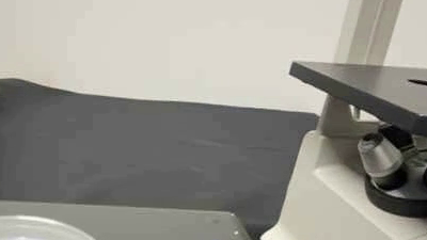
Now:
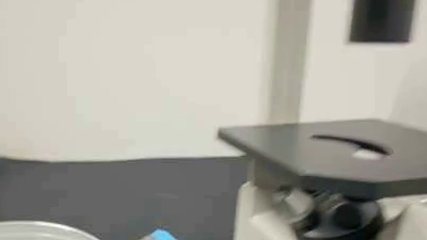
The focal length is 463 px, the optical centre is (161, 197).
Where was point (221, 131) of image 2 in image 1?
[297, 65]
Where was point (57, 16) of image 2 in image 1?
out of view
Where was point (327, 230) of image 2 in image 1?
[415, 191]
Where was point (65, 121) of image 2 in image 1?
[97, 50]
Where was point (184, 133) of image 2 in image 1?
[221, 78]
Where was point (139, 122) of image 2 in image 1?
[175, 60]
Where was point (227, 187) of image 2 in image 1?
[266, 139]
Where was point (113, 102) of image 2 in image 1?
[151, 36]
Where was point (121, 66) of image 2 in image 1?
out of view
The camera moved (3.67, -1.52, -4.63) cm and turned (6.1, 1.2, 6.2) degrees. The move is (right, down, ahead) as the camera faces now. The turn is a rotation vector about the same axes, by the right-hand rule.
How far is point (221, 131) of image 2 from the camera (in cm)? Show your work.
In image 1: (297, 65)
Lens distortion: small
Without the rotation = (297, 65) rotated by (-6.1, -1.2, -6.2) degrees = (271, 105)
Disparity in x = 271 - 221 = 50 px
Pixels from centre = 271 - 161 = 110 px
Depth = (focal length × move right - pixels from centre × move ahead) / disparity = (463 × 3.67 - 110 × (-4.63)) / 50 = (1699.21 - (-509.3)) / 50 = 2208.51 / 50 = 44.2 cm
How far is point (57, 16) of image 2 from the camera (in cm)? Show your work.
In image 1: out of view, so can't triangulate
Depth by eye ≈ 106.0 cm
